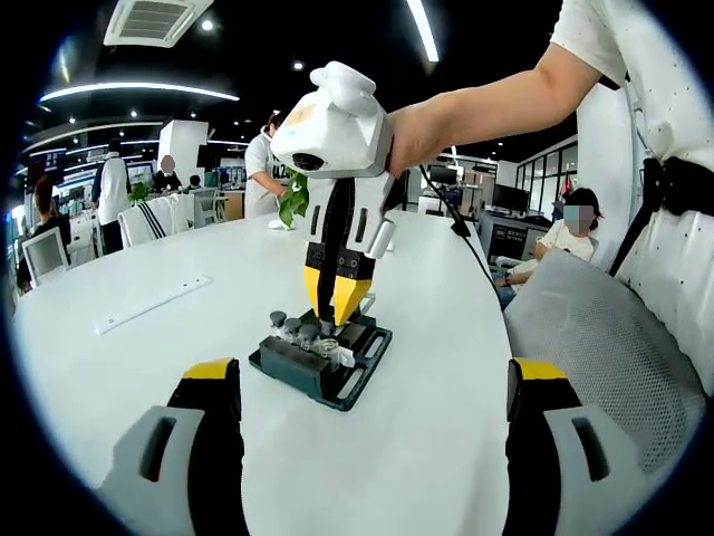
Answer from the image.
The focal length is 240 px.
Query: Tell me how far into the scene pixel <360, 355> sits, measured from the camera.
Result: 27.3 cm.
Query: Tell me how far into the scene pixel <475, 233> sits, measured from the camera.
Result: 114.4 cm.
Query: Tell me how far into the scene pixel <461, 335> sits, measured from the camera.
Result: 33.1 cm.
